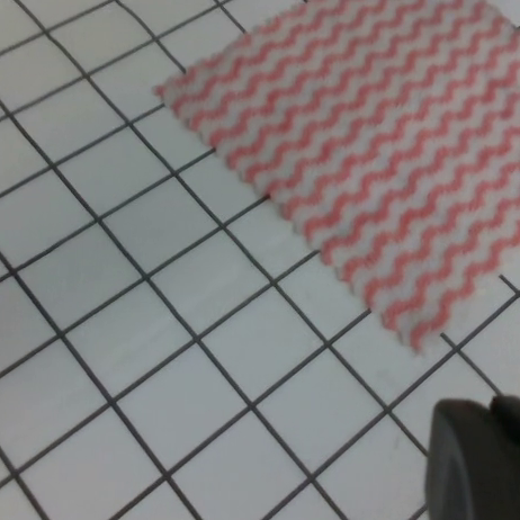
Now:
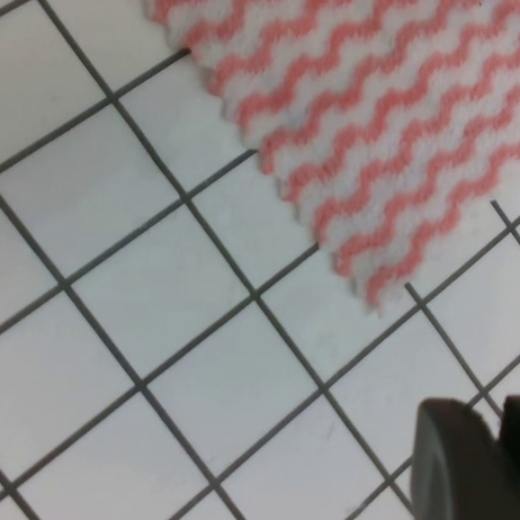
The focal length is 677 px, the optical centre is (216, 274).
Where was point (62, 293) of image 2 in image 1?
[195, 344]
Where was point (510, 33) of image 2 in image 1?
[492, 168]
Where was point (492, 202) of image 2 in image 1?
[500, 276]
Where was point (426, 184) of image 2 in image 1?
[444, 265]
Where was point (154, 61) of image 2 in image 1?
[247, 203]
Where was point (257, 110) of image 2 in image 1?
[316, 227]
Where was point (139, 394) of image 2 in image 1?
[250, 412]
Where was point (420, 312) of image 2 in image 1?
[456, 354]
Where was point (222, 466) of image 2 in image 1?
[316, 465]
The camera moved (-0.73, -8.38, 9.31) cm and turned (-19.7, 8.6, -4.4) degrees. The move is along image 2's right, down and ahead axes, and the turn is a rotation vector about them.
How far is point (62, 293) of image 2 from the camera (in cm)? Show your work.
Same point in image 1: (195, 344)
Lens distortion: small
Corrected for the turn = (195, 344) rotated by (19.7, -8.6, 4.4) degrees = (93, 101)
Parallax in y = 101 - 293 = -192 px
Pixels from centre = 101 - 274 = -173 px
Depth = (focal length × move down - pixels from centre × move ahead) / parallax = (677 × (-8.38) - (-173) × 9.31) / (-192) = (-5673.26 - (-1610.63)) / (-192) = -4062.63 / (-192) = 21.2 cm
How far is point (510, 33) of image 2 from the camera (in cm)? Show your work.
Same point in image 1: (492, 168)
Lens distortion: small
Corrected for the turn = (492, 168) rotated by (19.7, -8.6, 4.4) degrees = (420, -62)
Parallax in y = -62 - 33 = -95 px
Pixels from centre = -62 - 274 = -336 px
Depth = (focal length × move down - pixels from centre × move ahead) / parallax = (677 × (-8.38) - (-336) × 9.31) / (-95) = (-5673.26 - (-3128.16)) / (-95) = -2545.1 / (-95) = 26.8 cm
